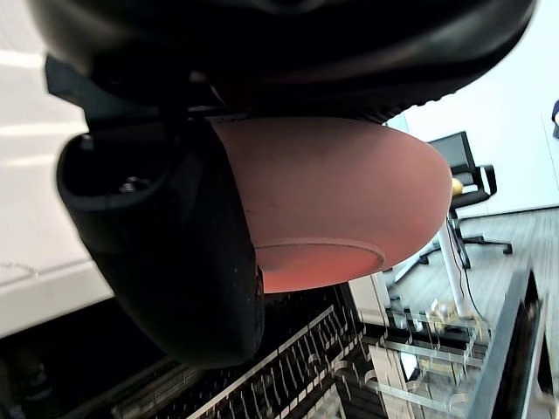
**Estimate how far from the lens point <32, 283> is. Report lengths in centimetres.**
Point <32, 283> sits about 25.5 cm away.

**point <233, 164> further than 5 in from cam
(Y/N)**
N

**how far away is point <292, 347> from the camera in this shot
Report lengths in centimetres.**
Its depth is about 52.0 cm.

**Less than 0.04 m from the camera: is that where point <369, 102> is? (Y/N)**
N

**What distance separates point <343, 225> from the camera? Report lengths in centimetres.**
Roughly 8.2 cm from the viewpoint.

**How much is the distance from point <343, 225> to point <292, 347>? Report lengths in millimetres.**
The distance is about 508 mm.

